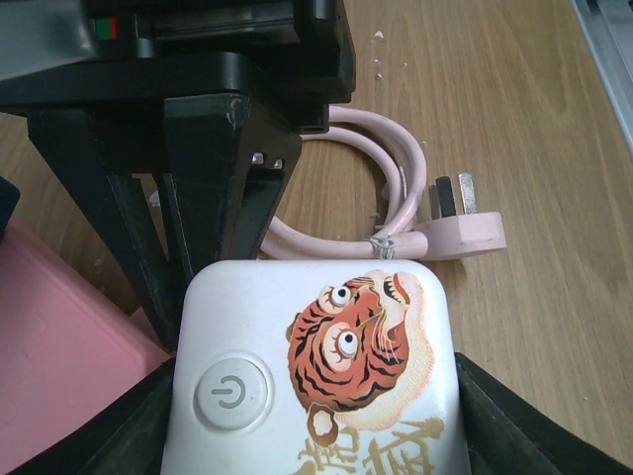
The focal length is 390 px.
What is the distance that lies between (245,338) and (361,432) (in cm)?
2.8

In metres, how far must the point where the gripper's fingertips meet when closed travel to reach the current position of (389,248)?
0.078

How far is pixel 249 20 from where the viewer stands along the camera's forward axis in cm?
8.9

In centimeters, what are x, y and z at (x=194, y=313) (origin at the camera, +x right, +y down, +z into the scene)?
(-2.5, 1.5, 8.0)

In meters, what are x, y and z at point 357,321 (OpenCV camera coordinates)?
(0.008, 0.016, 0.077)

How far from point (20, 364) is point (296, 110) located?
0.367ft

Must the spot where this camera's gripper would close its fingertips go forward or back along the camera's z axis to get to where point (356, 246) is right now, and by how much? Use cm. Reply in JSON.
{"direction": "forward", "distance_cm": 7.3}

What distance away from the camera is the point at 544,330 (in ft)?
0.571

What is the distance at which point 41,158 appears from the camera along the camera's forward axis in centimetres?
20.8

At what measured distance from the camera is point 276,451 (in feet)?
0.223

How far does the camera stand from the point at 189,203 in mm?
99

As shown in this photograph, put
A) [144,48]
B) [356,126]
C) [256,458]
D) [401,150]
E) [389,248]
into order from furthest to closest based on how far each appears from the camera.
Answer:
[356,126] → [401,150] → [389,248] → [144,48] → [256,458]

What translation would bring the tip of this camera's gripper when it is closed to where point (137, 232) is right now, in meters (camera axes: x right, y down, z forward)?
(-0.050, -0.037, 0.013)

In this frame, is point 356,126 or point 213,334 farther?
point 356,126

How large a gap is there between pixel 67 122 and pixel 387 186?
0.145 meters

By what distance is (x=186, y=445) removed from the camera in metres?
0.070

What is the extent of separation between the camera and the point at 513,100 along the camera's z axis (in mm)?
233

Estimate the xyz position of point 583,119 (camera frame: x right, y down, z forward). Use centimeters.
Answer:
(15.9, -7.3, 22.7)

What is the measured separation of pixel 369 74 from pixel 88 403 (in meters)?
0.221

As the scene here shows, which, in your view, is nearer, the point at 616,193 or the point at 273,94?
the point at 273,94

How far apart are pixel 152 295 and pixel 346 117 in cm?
14.5

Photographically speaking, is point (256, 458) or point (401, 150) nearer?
point (256, 458)

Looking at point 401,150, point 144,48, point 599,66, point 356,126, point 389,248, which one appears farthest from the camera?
point 599,66

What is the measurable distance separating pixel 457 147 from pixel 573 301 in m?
0.097

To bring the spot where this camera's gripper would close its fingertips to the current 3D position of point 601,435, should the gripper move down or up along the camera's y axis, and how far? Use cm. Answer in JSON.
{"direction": "down", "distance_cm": 4.5}

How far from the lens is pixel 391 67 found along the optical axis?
9.54 inches

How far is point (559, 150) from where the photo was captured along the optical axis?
21.7 centimetres
